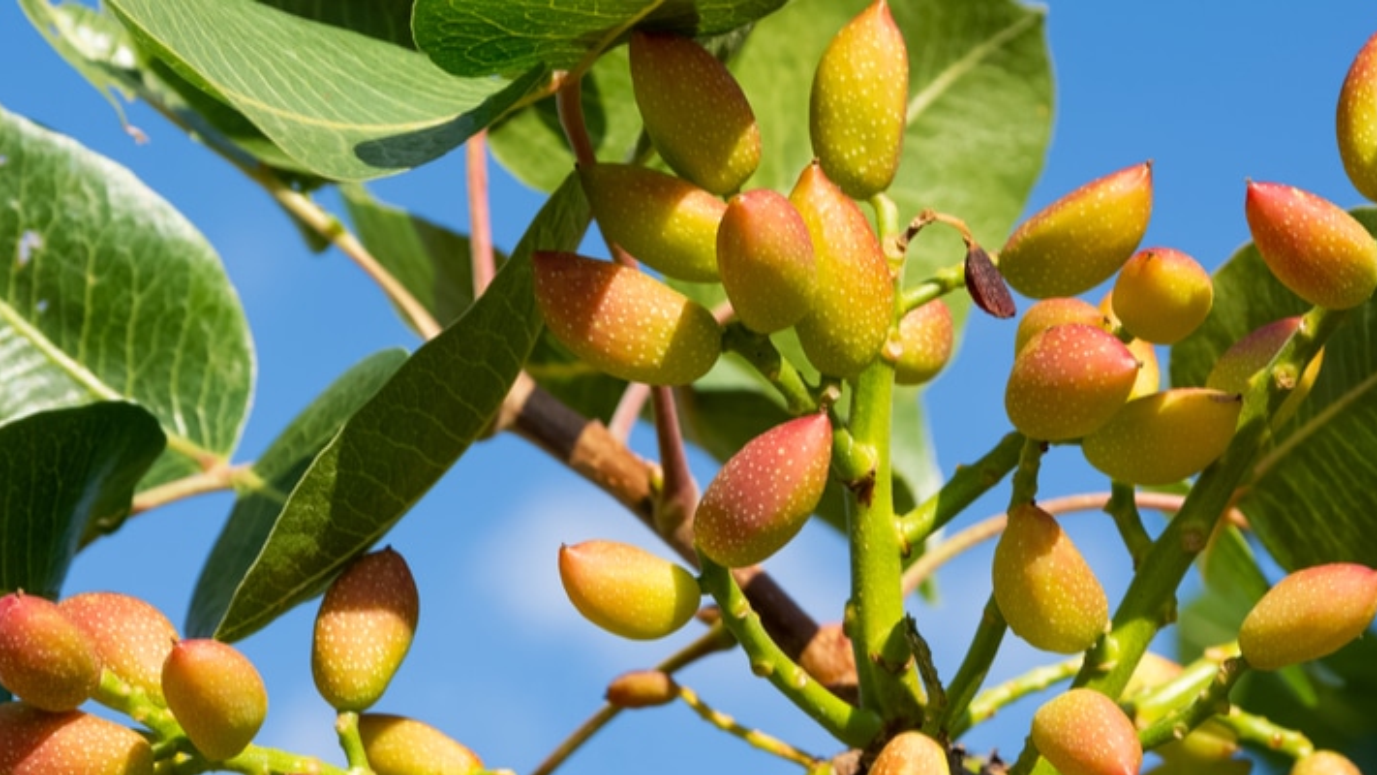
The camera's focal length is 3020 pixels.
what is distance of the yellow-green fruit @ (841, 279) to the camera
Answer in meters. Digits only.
0.286
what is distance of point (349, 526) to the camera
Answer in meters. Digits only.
0.307
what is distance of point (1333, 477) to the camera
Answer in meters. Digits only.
0.358
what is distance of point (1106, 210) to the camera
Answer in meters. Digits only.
0.297
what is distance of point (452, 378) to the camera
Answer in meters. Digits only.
0.308
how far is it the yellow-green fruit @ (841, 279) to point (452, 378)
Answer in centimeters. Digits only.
4.5
